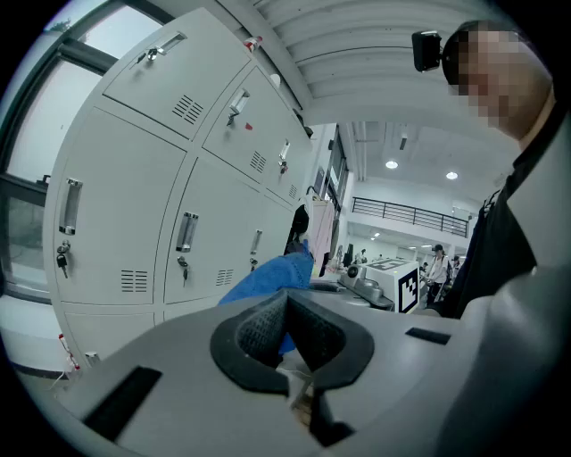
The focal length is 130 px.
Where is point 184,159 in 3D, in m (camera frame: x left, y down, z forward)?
(0.256, -0.172, 0.270)

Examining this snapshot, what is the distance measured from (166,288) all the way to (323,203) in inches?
58.29

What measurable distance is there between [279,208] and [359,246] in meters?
5.617

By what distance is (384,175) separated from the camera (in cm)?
461.5

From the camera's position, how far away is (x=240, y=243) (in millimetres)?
496

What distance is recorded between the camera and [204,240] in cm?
37.1

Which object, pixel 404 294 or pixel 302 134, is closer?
pixel 404 294

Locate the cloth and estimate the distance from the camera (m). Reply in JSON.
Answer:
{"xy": [268, 282], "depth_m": 0.118}

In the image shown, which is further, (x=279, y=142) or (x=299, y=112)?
(x=299, y=112)

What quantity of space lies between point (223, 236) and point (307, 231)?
1.010 m

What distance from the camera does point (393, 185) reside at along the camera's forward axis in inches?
174.18

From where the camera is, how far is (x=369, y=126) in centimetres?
318.7

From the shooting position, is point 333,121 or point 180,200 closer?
point 180,200

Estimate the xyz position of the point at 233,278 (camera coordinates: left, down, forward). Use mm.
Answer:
(209, 203, 495)

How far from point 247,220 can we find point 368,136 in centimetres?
514.1

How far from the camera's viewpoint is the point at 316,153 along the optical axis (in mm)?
1857

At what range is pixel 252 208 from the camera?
1.674 feet

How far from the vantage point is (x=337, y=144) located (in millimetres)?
3667
